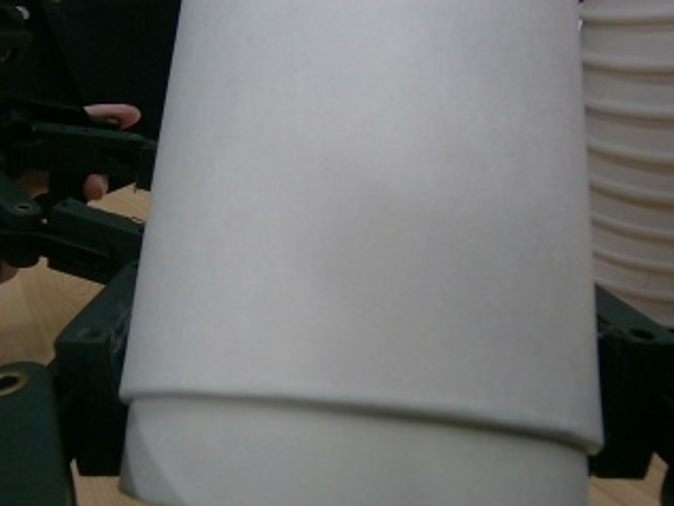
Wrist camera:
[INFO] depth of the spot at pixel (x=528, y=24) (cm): 7
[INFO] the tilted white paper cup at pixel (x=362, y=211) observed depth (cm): 6
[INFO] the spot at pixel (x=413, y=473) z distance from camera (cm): 5
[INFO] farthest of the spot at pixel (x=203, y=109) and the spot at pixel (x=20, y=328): spot at pixel (x=20, y=328)
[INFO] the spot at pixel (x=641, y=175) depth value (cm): 17
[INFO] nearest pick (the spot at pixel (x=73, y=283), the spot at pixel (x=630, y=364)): spot at pixel (x=630, y=364)
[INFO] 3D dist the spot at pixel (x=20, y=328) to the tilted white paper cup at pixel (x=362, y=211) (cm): 32
